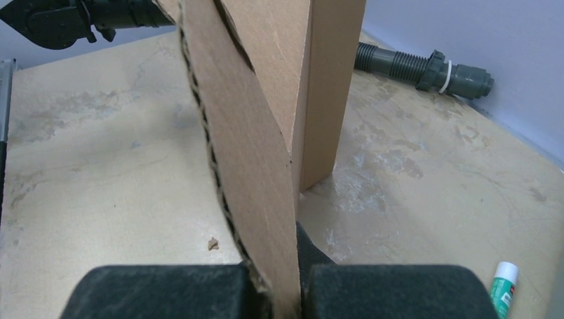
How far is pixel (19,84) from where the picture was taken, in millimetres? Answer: 599 millimetres
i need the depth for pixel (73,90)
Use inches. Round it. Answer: 23 inches
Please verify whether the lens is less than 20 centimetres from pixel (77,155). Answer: no
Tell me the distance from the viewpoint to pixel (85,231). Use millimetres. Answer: 385 millimetres
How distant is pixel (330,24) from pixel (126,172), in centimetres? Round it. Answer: 35 centimetres
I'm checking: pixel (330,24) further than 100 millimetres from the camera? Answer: yes
